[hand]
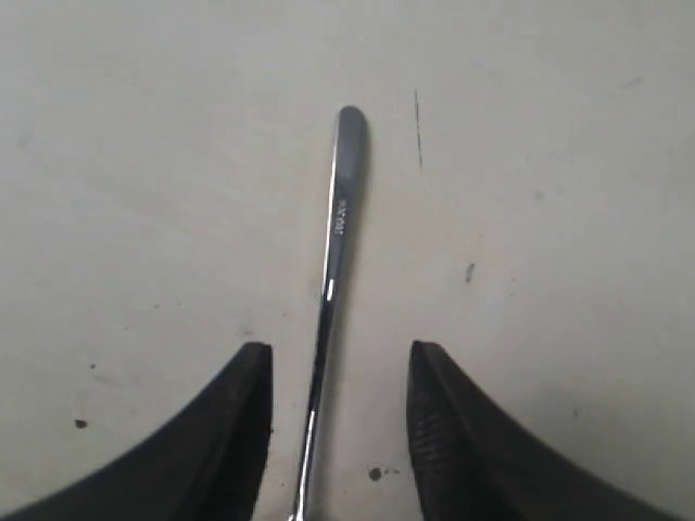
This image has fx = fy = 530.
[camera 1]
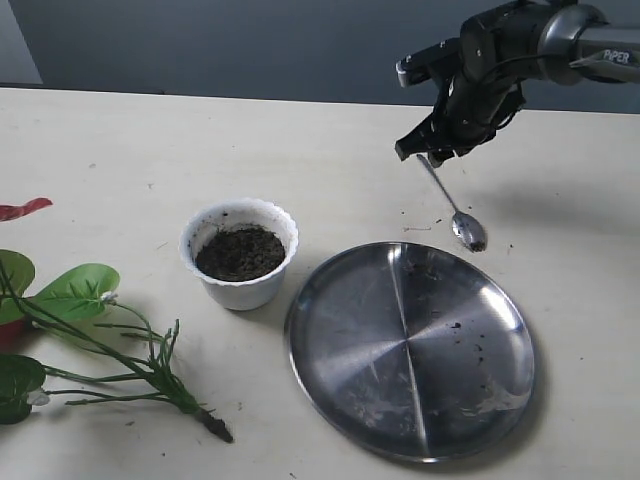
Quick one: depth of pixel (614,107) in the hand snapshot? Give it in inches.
8.7 inches
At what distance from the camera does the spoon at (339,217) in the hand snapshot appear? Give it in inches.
7.5 inches
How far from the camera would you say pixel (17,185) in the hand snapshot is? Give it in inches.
6.6 inches
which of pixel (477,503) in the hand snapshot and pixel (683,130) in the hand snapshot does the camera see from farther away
pixel (683,130) in the hand snapshot
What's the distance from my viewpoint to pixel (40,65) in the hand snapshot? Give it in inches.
6.8 inches
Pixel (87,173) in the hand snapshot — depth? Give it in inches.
6.8 inches
